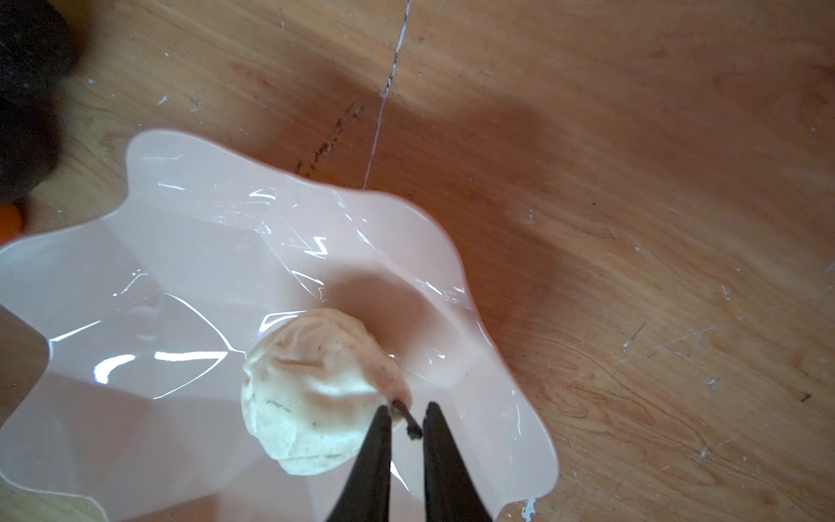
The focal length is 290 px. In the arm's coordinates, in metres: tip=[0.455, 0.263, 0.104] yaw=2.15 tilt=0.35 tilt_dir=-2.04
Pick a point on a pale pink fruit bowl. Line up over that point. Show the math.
Pale pink fruit bowl: pixel (181, 203)
Where the gripper would land: (413, 381)
Error right in the image ≈ -0.103 m
Error up in the image ≈ 0.064 m
Image right, in the arm's axes = (cos(yaw), sin(yaw)) = (cos(2.15), sin(2.15)) = (-0.547, 0.837)
Image up, in the arm's axes = (-sin(yaw), cos(yaw)) = (-0.837, -0.547)
Move = error right * image right + error up * image up = -0.103 * (-0.547, 0.837) + 0.064 * (-0.837, -0.547) = (0.003, -0.121) m
New position = tip + move = (0.455, 0.263) + (0.003, -0.121) = (0.458, 0.142) m
Length of the move = sqrt(0.003^2 + (-0.121)^2) = 0.121 m
Lined up before the move (within 0.02 m)? 0.121 >= 0.02, so no
